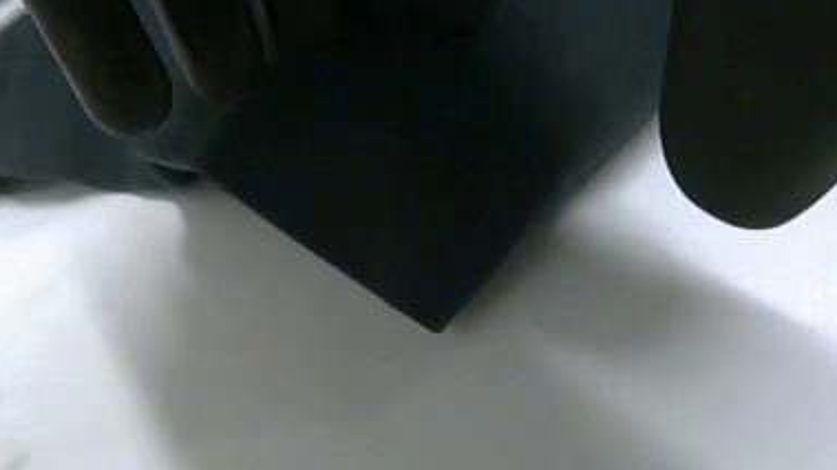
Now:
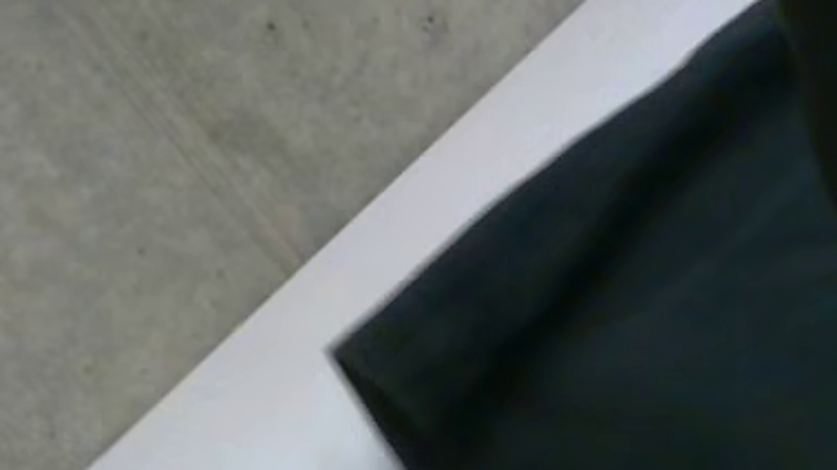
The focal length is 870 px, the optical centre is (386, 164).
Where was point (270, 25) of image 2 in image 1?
out of view
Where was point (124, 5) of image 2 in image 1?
out of view
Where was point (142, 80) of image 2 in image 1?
out of view
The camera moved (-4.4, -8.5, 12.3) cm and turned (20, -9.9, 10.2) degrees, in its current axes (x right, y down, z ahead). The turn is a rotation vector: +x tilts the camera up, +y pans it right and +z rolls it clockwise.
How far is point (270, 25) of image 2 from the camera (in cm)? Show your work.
Same point in image 1: out of view, so can't triangulate
Depth ~ 64.9 cm
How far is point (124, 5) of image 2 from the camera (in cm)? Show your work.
Same point in image 1: out of view, so can't triangulate
Depth ~ 60.5 cm
